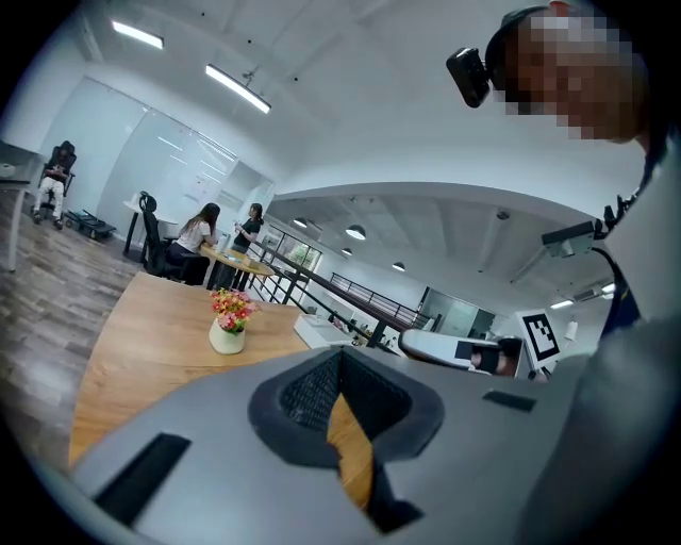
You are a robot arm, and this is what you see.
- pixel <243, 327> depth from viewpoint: 45.0 cm
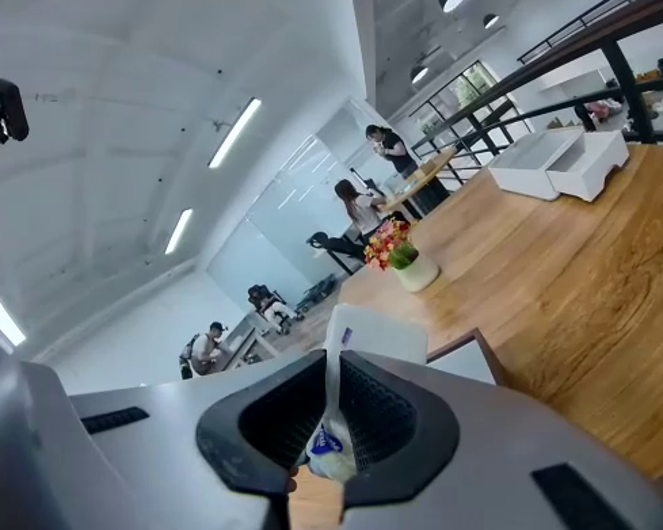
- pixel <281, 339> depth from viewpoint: 384.5 cm
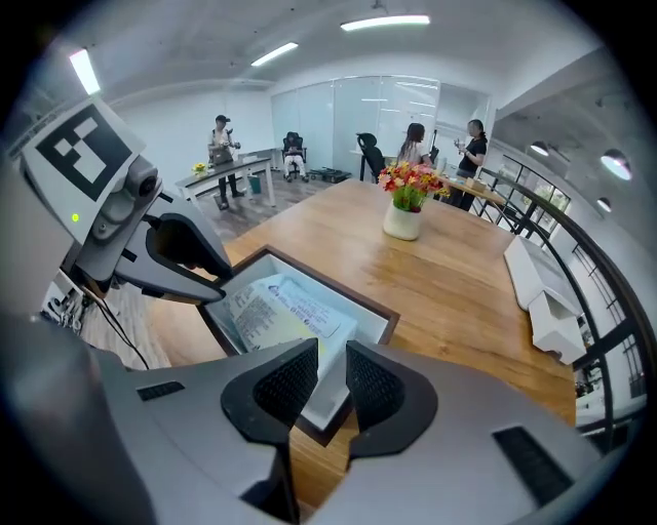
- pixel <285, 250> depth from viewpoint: 35.5 cm
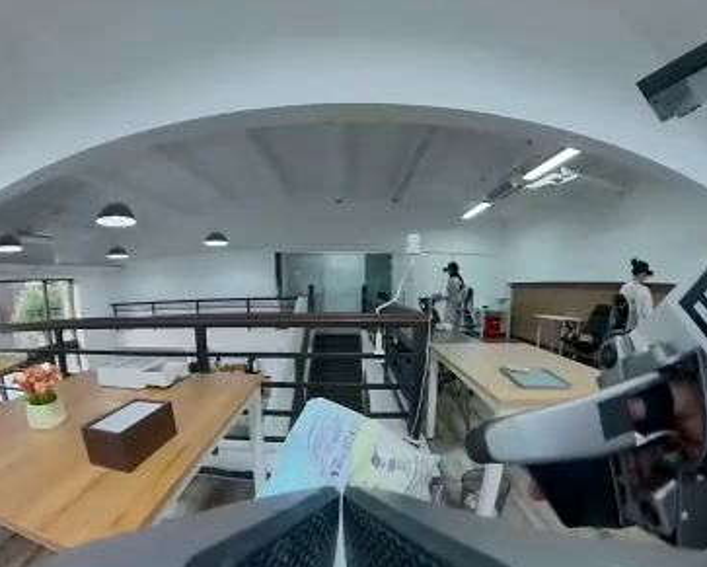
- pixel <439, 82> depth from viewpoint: 152.1 cm
